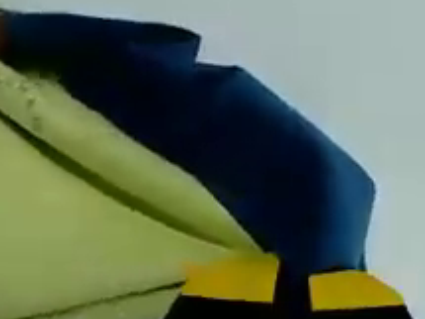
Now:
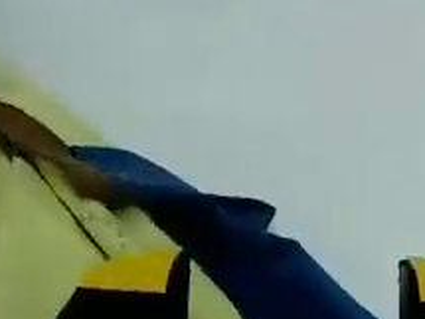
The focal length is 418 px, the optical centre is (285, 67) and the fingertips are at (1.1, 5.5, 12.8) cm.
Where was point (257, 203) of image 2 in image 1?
[176, 30]
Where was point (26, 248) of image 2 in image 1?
out of view
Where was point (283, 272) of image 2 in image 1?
[229, 103]
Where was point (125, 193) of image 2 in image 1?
[20, 41]
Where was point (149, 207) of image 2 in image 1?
[51, 54]
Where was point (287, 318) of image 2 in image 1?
[252, 162]
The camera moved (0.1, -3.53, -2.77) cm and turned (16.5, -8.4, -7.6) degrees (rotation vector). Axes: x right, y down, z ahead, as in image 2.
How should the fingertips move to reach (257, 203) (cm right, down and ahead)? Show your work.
Same point in image 1: (176, 30)
Lens distortion: too large to triangulate
Depth by eye ≈ 21.2 cm
Right of the camera ≈ -1.4 cm
Down from the camera ≈ 7.1 cm
Offset = (right, down, depth) - fingertips = (-1.4, 7.1, 21.2) - (1.1, 5.5, 12.8) = (-2.5, 1.6, 8.4) cm
Between the fingers? no
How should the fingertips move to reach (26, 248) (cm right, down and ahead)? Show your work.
Same point in image 1: out of view, so can't triangulate
Depth by eye ≈ 15.7 cm
Right of the camera ≈ -12.3 cm
Down from the camera ≈ 8.6 cm
Offset = (right, down, depth) - fingertips = (-12.3, 8.6, 15.7) - (1.1, 5.5, 12.8) = (-13.4, 3.1, 2.9) cm
Between the fingers? no
